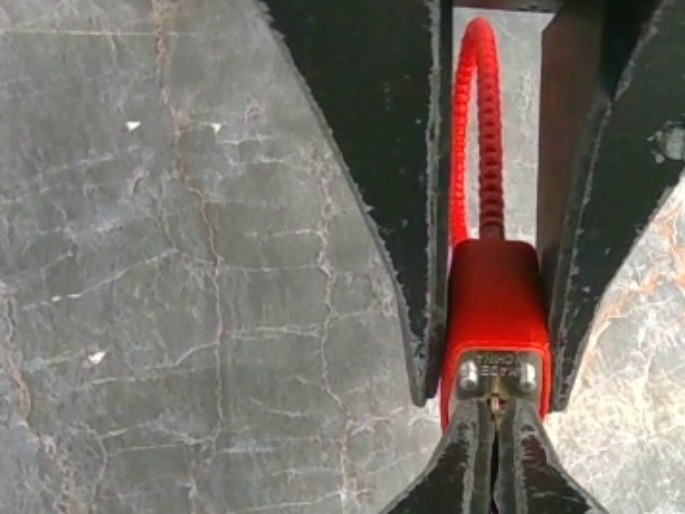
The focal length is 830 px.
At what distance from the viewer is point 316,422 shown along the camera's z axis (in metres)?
0.240

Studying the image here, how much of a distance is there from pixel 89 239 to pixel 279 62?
82 millimetres

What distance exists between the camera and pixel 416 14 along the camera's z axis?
8.8 cm

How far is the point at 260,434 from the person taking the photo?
237 millimetres

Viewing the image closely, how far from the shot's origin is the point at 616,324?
258 millimetres

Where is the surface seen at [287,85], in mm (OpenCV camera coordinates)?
(-16, -54, 280)

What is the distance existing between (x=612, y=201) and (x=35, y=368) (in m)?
0.175

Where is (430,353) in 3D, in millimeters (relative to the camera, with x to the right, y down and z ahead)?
(16, 17, 150)

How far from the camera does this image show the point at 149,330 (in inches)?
9.69

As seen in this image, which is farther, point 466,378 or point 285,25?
point 466,378

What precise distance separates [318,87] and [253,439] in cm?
15.1

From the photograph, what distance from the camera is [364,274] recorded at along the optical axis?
25.8 cm

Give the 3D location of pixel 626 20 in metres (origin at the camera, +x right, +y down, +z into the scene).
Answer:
(0.033, -0.028, 0.095)

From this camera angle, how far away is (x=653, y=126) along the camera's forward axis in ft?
0.345

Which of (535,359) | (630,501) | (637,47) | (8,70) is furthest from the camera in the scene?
(8,70)

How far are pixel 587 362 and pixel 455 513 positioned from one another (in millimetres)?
173

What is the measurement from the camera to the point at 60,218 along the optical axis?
25.7 centimetres

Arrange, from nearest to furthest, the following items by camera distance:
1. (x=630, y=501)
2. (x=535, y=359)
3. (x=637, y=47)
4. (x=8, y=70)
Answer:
(x=637, y=47) < (x=535, y=359) < (x=630, y=501) < (x=8, y=70)

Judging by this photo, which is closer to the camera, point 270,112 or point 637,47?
point 637,47

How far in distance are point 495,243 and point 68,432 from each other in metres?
0.136

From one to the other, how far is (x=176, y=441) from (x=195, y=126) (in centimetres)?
9.7

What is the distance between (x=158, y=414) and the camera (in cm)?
23.7

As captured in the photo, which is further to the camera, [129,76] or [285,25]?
[129,76]
